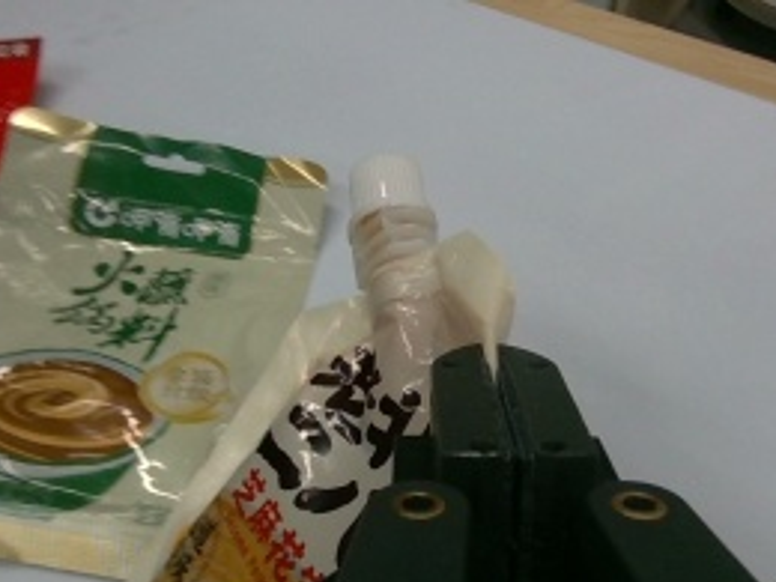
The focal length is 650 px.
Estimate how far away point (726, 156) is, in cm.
31.7
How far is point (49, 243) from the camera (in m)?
0.256
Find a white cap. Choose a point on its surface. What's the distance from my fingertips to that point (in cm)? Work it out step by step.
Where the fingertips would meet: pixel (482, 395), depth ~ 11.2 cm
White cap: pixel (386, 186), depth ~ 17.0 cm
Ahead = object depth - fingertip depth = 17.0 - 11.2 = 5.8 cm
Right of the fingertips ~ -2.1 cm
Down from the fingertips ~ -5.1 cm
Distance = sqrt(ahead**2 + right**2 + down**2) = sqrt(5.8**2 + (-2.1)**2 + (-5.1)**2) = 8.0 cm
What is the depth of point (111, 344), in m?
0.220
